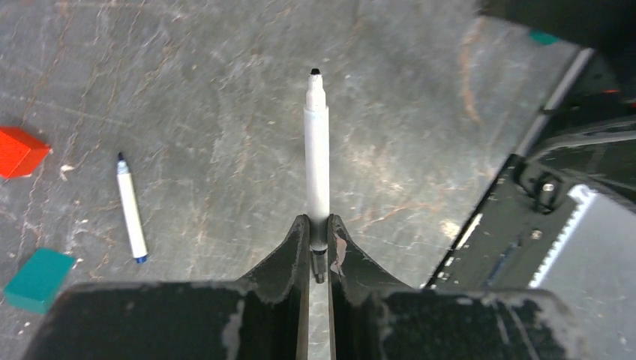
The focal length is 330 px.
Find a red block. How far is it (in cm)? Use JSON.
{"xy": [22, 149], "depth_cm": 21.2}
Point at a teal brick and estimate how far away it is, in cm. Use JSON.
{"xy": [31, 289], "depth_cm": 22.8}
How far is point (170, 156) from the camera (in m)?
0.258
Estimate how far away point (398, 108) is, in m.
0.306
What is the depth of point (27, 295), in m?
0.225
